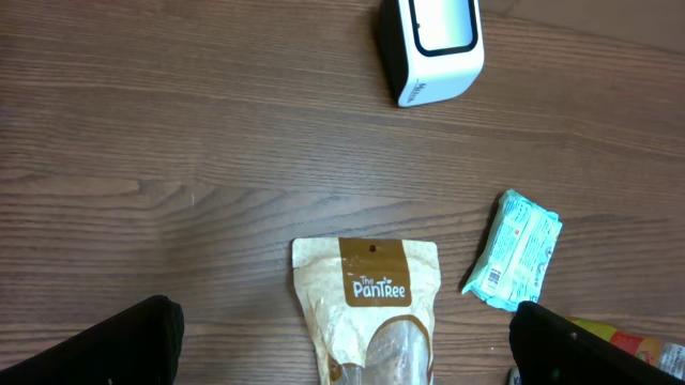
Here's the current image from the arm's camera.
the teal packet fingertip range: 31.9 cm
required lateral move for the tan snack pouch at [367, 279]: right
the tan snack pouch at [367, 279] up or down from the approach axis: down
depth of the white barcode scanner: 33.1 cm
